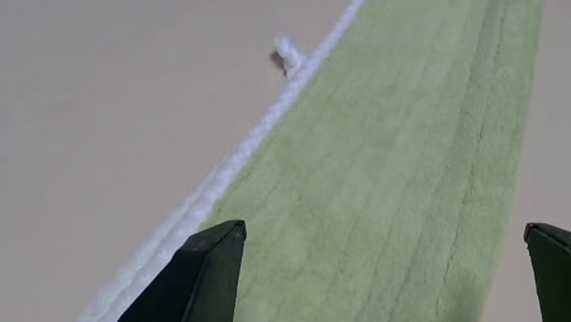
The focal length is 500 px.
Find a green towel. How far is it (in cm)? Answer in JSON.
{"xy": [372, 197], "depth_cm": 22.3}
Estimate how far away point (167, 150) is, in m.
0.262
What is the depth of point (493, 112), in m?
0.262
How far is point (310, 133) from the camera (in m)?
0.256
